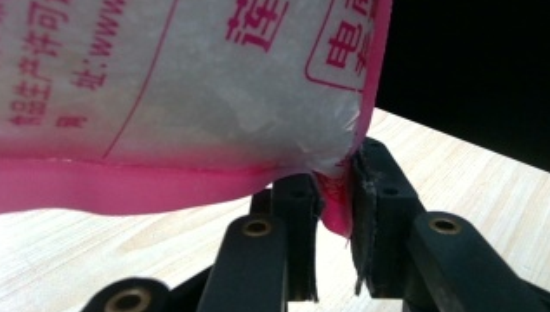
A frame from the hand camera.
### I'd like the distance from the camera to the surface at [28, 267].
19.7 centimetres

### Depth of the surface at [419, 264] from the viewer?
6.8 centimetres

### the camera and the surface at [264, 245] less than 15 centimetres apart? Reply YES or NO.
YES

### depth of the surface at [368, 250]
7.7 centimetres

